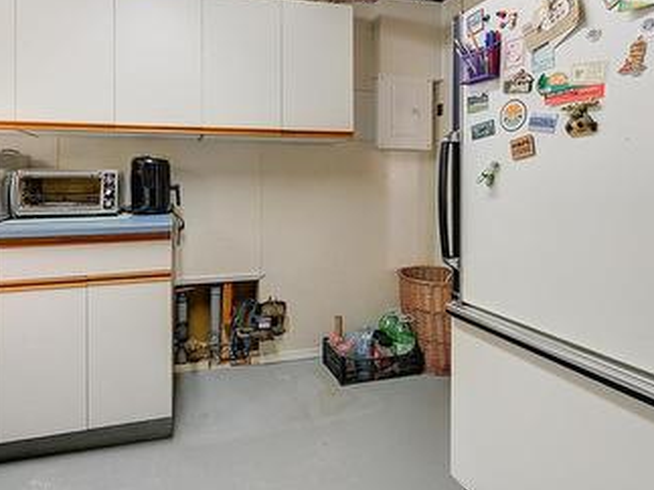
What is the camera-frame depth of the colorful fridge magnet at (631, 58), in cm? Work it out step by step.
Edges: (643, 36), (625, 76)
True size across the view ≈ 10.1 cm
Apparent size = √((643 - 625)² + (76 - 36)²) = 44 px
Focal length ≈ 410 px
Depth = focal length × true size / apparent size = 410 × 10.1 / 44 = 94.1 cm
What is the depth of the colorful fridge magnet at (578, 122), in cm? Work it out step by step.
Edges: (581, 102), (580, 137)
True size across the view ≈ 9.1 cm
Apparent size = √((581 - 580)² + (137 - 102)²) = 35 px
Depth = focal length × true size / apparent size = 410 × 9.1 / 35 = 106.6 cm
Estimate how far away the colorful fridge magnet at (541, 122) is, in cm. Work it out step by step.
Edges: (527, 122), (558, 122)
True size across the view ≈ 8.6 cm
Apparent size = 558 - 527 = 31 px
Depth = focal length × true size / apparent size = 410 × 8.6 / 31 = 113.7 cm
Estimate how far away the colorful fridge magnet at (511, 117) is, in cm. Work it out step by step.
Edges: (513, 99), (513, 132)
True size across the view ≈ 10.3 cm
Apparent size = 132 - 99 = 33 px
Depth = focal length × true size / apparent size = 410 × 10.3 / 33 = 128.0 cm
